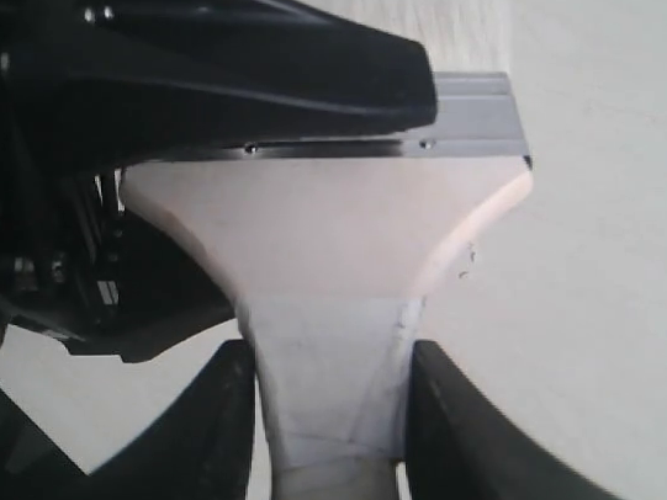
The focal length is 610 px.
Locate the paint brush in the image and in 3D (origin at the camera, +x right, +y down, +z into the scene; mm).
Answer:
[329, 228], at (-1, -4, 107)

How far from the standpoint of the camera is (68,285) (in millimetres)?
132

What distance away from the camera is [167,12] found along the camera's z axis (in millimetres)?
114

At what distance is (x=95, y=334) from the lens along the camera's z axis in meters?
0.15

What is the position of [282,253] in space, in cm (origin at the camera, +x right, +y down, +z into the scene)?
(-0.9, 0.1, 10.6)

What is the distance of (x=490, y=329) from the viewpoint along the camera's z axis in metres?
0.29

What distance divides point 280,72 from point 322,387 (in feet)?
0.18

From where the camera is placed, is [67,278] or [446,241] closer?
[446,241]

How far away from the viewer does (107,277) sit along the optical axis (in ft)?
0.47

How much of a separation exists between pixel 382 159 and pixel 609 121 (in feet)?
0.68

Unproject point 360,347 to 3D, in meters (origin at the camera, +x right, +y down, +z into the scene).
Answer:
(0.004, 0.016, 0.101)

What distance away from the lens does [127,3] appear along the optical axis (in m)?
0.12

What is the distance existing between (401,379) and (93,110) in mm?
68

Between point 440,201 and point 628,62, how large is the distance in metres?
0.22

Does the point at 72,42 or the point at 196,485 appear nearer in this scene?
the point at 196,485

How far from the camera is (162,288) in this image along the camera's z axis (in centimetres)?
14.5

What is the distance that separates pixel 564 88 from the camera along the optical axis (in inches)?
11.20

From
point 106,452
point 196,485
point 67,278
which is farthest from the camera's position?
point 106,452
